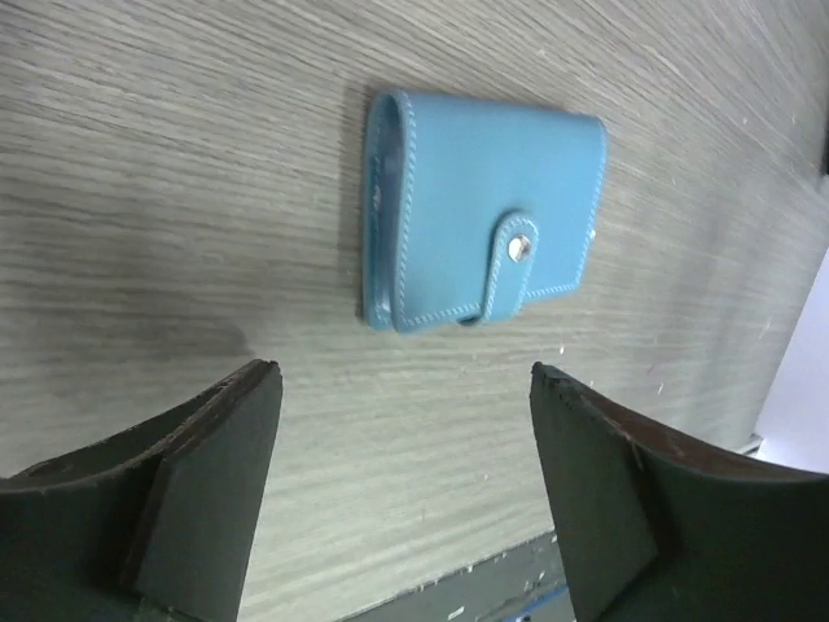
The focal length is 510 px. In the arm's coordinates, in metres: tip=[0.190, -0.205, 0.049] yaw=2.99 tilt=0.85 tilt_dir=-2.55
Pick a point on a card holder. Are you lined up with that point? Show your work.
Card holder: at (482, 191)
Spot straight below the gripper: (336, 338)
Gap right in the picture ~ 0.044 m
Gap up in the picture ~ 0.049 m
Picture right, in the arm's axes = (cos(yaw), sin(yaw)) = (cos(2.99), sin(2.99)) = (-0.989, 0.151)
Picture up, in the arm's axes = (-sin(yaw), cos(yaw)) = (-0.151, -0.989)
Move = gap right * picture right + gap up * picture up = 0.044 * (-0.989, 0.151) + 0.049 * (-0.151, -0.989) = (-0.051, -0.042) m
Target = tip + move = (0.190, -0.205) + (-0.051, -0.042) = (0.139, -0.247) m
Distance to move = sqrt((-0.051)**2 + (-0.042)**2) = 0.066 m
Lined up (within 0.02 m)? 0.066 >= 0.02, so no
